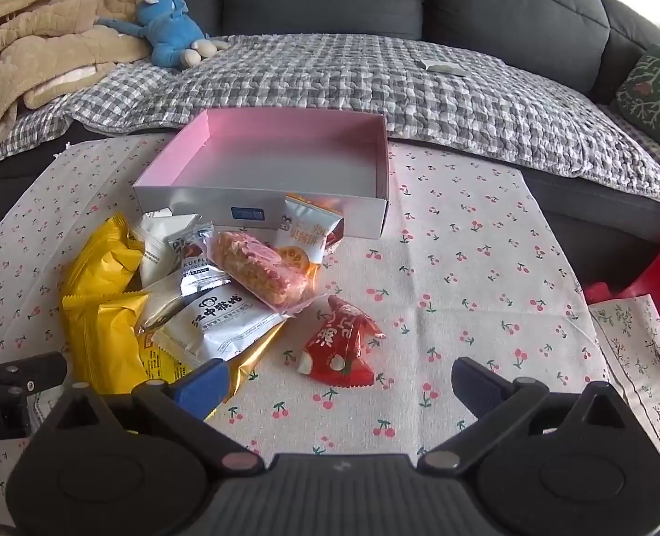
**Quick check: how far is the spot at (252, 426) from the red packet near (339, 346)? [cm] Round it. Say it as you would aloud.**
Eight centimetres.

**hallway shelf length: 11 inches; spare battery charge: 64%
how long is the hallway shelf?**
11 inches

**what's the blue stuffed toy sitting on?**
it's sitting on the couch, next to a beige blanket.

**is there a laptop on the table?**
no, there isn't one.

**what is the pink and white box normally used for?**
it's normally used for holding or storing things.

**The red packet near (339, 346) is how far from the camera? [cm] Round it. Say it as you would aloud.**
Twenty-two centimetres.

